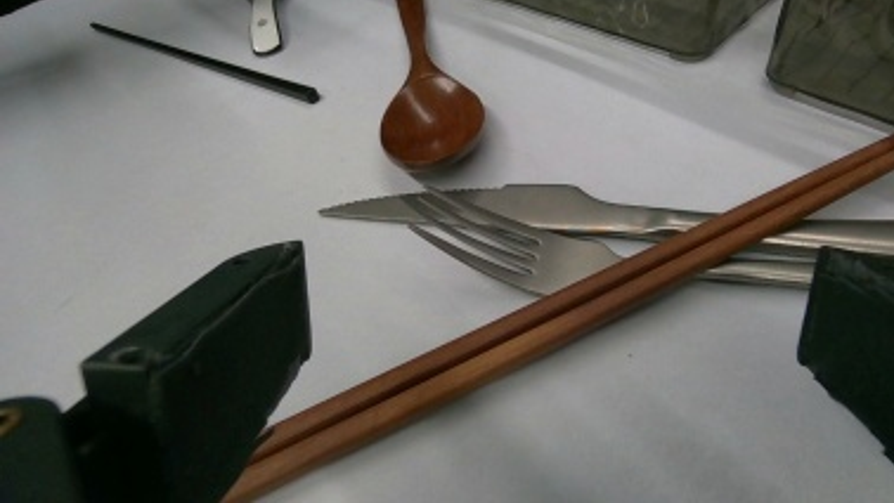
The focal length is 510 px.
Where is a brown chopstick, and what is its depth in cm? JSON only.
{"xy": [339, 426], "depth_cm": 12.9}
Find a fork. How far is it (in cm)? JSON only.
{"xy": [538, 260], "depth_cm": 16.0}
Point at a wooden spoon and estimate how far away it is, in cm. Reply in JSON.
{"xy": [433, 119], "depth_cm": 20.2}
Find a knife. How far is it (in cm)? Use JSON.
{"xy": [552, 206], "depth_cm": 17.3}
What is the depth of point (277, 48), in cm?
28.7
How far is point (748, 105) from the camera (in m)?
0.191
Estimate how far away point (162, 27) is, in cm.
34.3
